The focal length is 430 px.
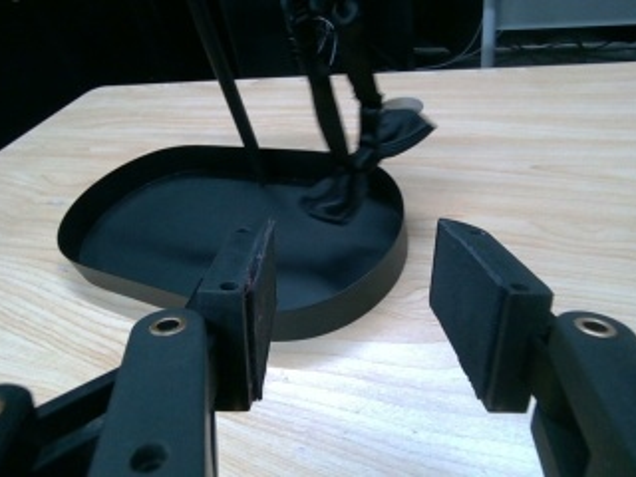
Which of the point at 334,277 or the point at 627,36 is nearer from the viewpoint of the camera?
the point at 334,277

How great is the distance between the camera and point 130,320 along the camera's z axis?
0.301 m

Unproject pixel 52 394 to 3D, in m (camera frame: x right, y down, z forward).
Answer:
(-0.166, 0.098, 0.269)

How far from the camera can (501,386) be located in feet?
0.255

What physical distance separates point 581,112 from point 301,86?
0.992ft

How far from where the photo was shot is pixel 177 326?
70 mm

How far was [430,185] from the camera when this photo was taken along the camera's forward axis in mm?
333

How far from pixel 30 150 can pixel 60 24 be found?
0.854m

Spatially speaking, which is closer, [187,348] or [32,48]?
[187,348]

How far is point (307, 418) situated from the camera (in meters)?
0.222

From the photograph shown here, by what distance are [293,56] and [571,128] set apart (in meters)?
1.487

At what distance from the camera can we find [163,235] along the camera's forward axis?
361mm

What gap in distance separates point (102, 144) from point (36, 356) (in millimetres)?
321

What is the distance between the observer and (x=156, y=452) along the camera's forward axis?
0.156ft

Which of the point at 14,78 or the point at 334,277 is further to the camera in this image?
the point at 14,78

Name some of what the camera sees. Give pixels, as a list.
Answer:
- tray floor (271, 213)

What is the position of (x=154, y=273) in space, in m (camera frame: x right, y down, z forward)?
(-0.125, 0.027, 0.329)

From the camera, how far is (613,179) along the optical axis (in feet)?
0.962
